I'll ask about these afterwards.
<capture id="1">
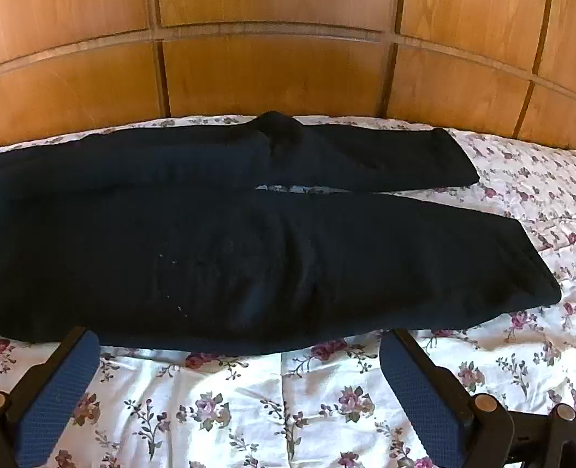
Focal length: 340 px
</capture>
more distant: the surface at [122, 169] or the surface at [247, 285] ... surface at [122, 169]
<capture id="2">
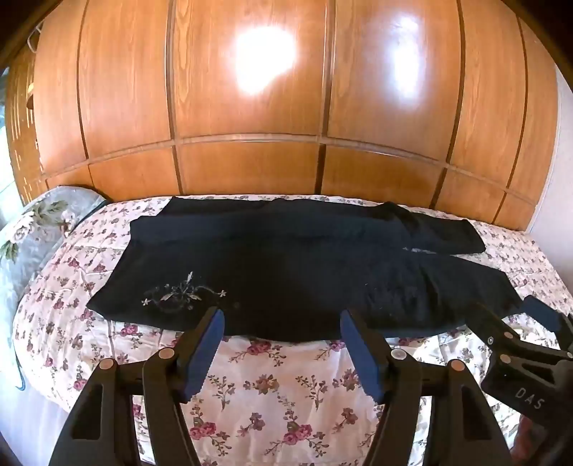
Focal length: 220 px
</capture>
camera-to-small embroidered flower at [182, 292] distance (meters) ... 0.30
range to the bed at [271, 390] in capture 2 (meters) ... 0.21
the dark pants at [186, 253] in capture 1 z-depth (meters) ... 0.30
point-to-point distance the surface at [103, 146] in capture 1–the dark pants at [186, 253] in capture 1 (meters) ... 0.18
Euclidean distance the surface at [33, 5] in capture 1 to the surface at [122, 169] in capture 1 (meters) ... 0.38
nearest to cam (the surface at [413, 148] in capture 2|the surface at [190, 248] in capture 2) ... surface at [190, 248] in capture 2
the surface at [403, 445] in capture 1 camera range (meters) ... 0.20
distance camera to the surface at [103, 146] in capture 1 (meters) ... 0.34
